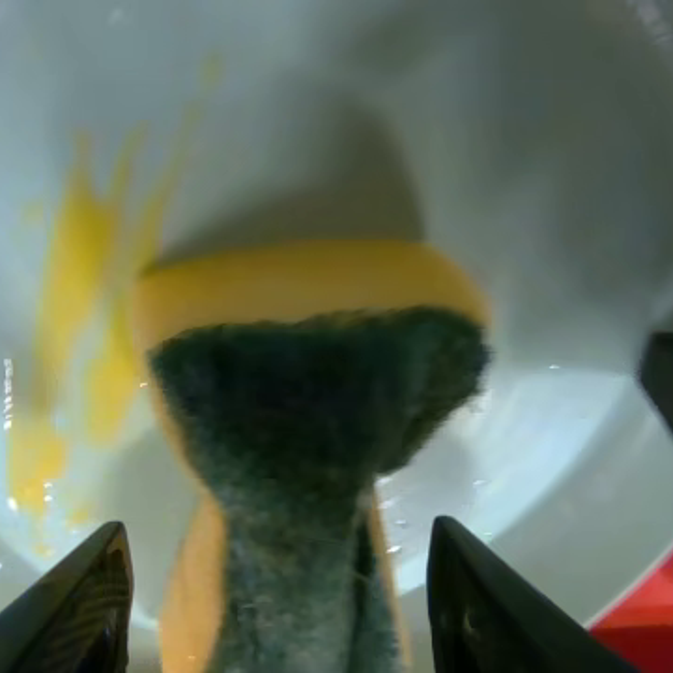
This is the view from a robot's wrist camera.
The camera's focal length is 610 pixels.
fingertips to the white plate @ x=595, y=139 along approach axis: 2 inches
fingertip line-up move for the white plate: 2 inches to the right, then 2 inches up
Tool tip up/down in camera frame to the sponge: Up
